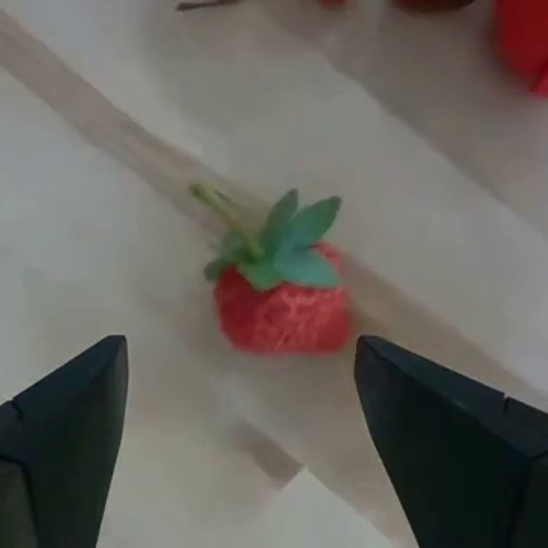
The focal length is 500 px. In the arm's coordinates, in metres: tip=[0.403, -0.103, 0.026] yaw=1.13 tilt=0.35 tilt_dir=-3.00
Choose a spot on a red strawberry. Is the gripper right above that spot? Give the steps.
Red strawberry: at (282, 309)
Where the gripper would land: (257, 350)
Gap right in the image ≈ 0.006 m
Gap up in the image ≈ 0.011 m
Image right, in the arm's axes = (cos(yaw), sin(yaw)) = (cos(1.13), sin(1.13)) = (0.427, 0.904)
Image up, in the arm's axes = (-sin(yaw), cos(yaw)) = (-0.904, 0.427)
Move = gap right · image right + gap up · image up = 0.006 · (0.427, 0.904) + 0.011 · (-0.904, 0.427) = (-0.007, 0.010) m
New position = tip + move = (0.403, -0.103) + (-0.007, 0.010) = (0.396, -0.093) m
Distance to move = √((-0.007)² + 0.010²) = 0.012 m
Lined up (within 0.02 m)? 0.012 < 0.02, so yes
